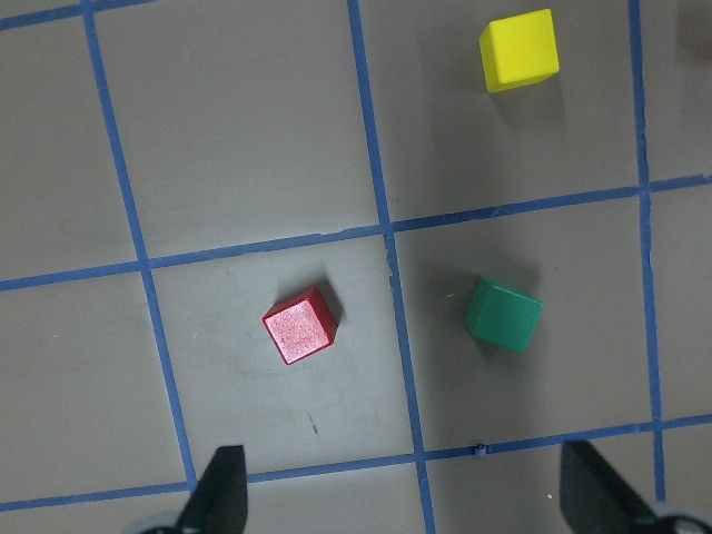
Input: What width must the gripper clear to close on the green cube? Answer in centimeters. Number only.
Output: 5.9
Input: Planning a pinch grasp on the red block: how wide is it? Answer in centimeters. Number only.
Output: 5.9
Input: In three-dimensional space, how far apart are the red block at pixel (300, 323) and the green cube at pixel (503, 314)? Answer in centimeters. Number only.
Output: 18.1
